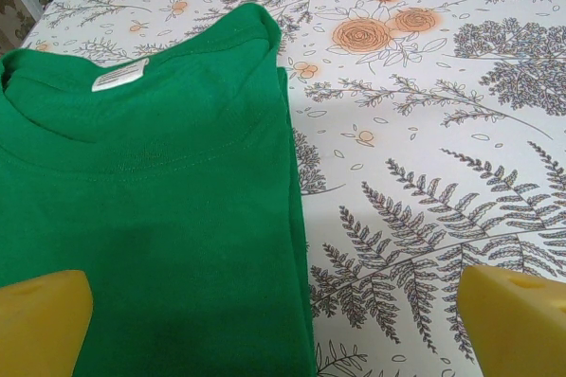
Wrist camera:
Hit the green t-shirt near (152, 183) sideways toward the nearest side edge of the frame. Which way is that, right or left? Format: JSON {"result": "left"}
Which direction of camera yaw, left or right, would bring the green t-shirt near (152, 183) closer to the middle of the image? Format: JSON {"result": "left"}
